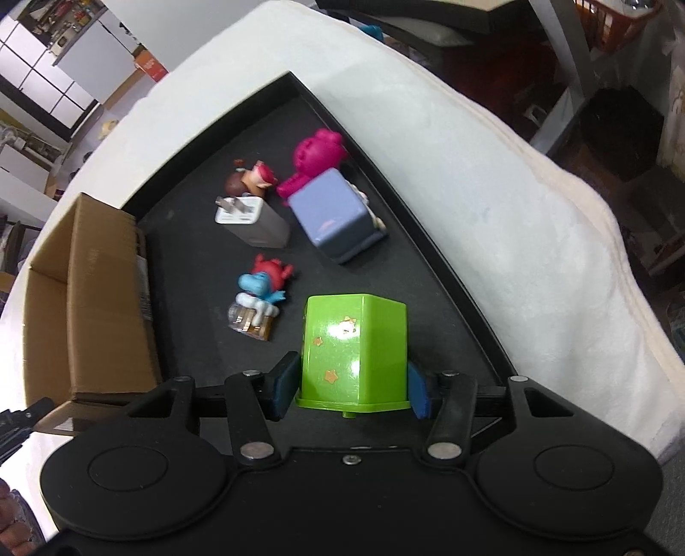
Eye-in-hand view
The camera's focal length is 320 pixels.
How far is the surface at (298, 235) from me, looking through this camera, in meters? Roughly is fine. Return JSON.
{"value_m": 0.24}
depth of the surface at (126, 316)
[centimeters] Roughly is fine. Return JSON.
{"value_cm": 21}
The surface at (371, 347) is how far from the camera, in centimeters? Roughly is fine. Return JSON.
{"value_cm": 11}
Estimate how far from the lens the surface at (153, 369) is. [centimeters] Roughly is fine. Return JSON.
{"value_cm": 21}
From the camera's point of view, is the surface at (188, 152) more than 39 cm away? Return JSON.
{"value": false}
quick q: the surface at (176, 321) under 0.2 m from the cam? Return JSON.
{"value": false}
